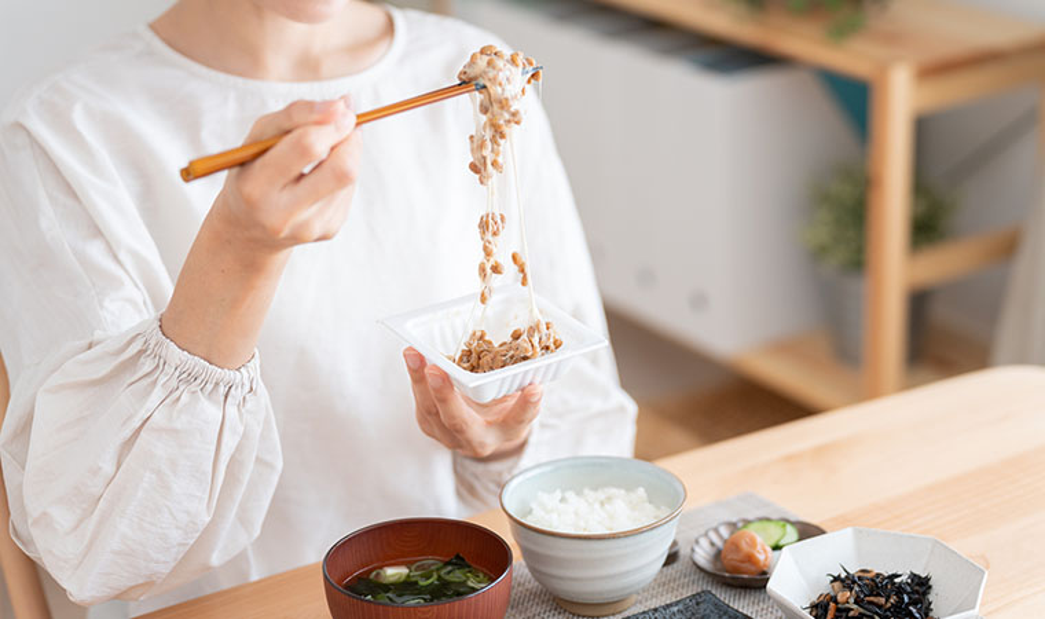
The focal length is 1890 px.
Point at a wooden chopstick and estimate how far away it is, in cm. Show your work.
Position in the image: (360, 120)
Edge pixels: (182, 172), (481, 84)
Apparent span = sqrt((481 - 182)^2 + (172 - 84)^2) = 312 px
Physical span ≈ 19.2 cm
Distance = focal length * physical span / apparent span = 1890 * 19.2 / 312 = 116.3 cm
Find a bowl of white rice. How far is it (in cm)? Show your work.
Position in the image: (594, 527)
Edge pixels: (512, 527), (677, 526)
Apparent span = sqrt((677 - 512)^2 + (527 - 526)^2) = 165 px
Physical span ≈ 11.2 cm
Distance = focal length * physical span / apparent span = 1890 * 11.2 / 165 = 128.3 cm
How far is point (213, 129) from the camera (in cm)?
153.7
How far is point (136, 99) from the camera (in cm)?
152.4
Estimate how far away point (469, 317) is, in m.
1.38
